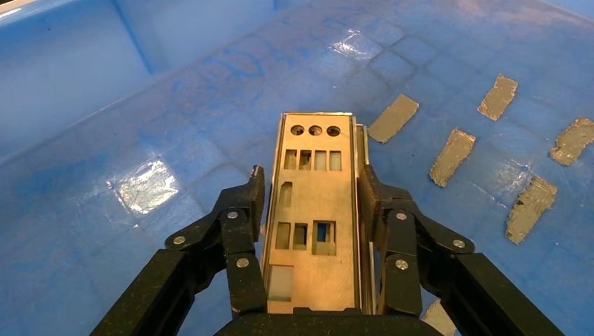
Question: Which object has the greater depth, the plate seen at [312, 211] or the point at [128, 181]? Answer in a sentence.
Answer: Comparing the plate seen at [312, 211] with the point at [128, 181], the object at greater depth is the point at [128, 181].

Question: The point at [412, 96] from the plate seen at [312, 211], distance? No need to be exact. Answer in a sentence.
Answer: The real-world distance between the point at [412, 96] and the plate seen at [312, 211] is approximately 127 mm.

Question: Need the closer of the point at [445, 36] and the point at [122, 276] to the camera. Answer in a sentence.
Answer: The point at [445, 36] and the point at [122, 276] differ in depth, and the closer of them is the point at [122, 276].

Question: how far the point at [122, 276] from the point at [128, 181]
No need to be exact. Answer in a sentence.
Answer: From the point at [122, 276] to the point at [128, 181] it is 59 mm.

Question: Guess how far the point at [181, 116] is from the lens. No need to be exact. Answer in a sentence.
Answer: The distance from the camera to the point at [181, 116] comes out to 217 mm.

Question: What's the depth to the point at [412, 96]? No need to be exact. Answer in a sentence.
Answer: Measured from the camera, the point at [412, 96] is 223 mm away.

